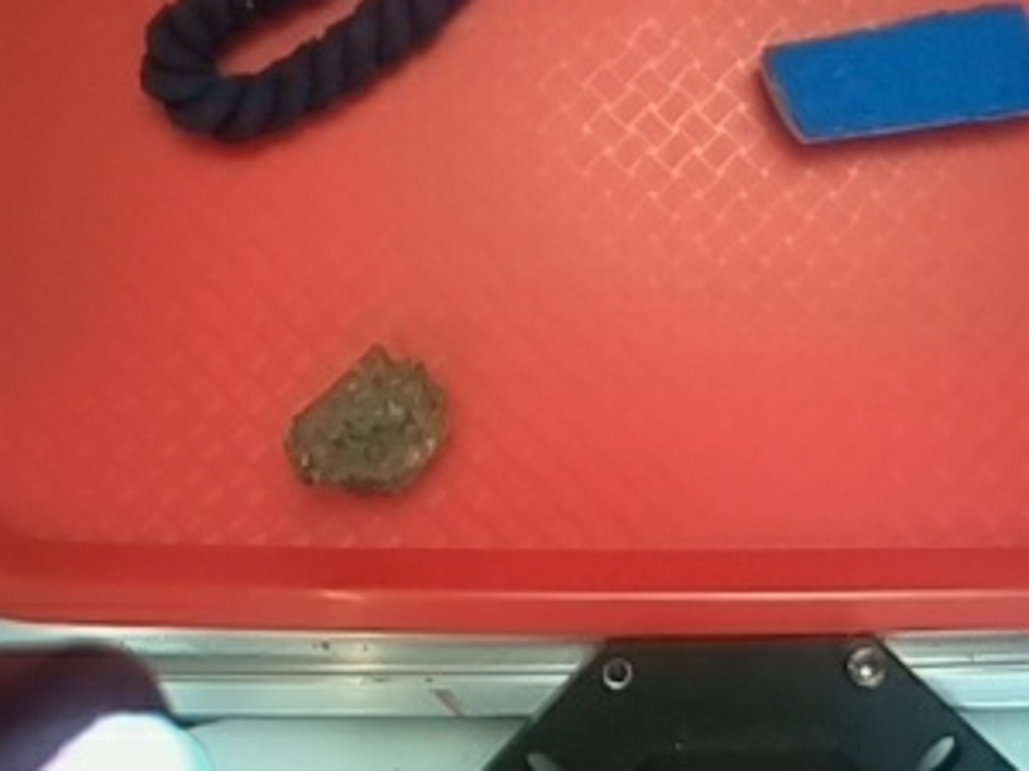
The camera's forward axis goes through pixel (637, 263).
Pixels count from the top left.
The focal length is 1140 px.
Suppose the camera sits at the origin with axes x right, y down, z forward. Where, in centimeters, is the blue sponge? Answer: (7.0, -4.8, 28.8)
x, y, z in centimeters of the brown rock relative to the camera (x right, y down, z forward)? Answer: (-6.3, 3.8, 26.8)
